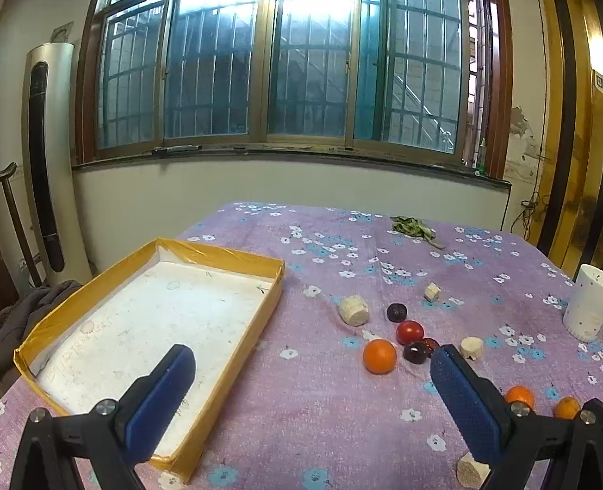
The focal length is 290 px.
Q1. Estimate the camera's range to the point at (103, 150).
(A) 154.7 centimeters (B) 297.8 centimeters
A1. (A)

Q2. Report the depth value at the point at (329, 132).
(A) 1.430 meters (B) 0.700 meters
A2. (A)

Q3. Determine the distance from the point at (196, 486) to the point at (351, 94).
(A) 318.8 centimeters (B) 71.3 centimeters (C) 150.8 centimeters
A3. (C)

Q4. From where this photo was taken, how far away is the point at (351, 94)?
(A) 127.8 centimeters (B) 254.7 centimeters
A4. (A)

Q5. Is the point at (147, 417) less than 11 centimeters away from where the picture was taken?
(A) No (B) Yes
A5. (B)

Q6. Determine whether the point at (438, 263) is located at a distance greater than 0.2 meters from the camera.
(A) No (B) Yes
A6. (B)

